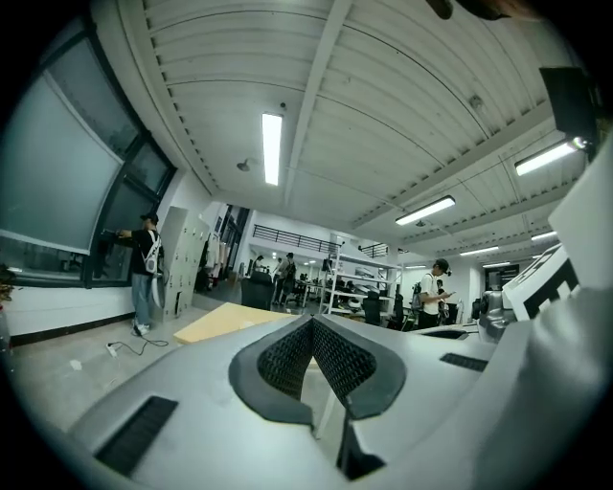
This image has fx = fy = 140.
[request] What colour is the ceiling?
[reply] White
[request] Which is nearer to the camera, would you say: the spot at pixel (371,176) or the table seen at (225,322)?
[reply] the table seen at (225,322)
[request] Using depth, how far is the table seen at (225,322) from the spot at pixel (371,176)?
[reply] about 2.51 meters
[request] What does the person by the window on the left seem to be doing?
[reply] Reaching an arm toward the window
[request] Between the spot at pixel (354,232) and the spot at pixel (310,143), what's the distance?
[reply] about 2.73 meters
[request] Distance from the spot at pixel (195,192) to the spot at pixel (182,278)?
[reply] about 1.70 meters
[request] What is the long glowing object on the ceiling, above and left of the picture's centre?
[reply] A ceiling light
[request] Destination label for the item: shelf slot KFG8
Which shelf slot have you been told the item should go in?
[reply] The item should go in shelf slot KFG8.
